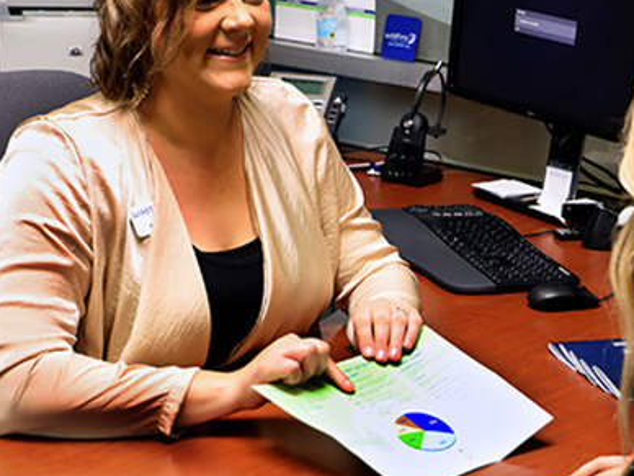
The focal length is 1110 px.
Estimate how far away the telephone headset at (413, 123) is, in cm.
251.0
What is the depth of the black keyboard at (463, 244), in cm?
201.0
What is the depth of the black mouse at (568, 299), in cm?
178.9
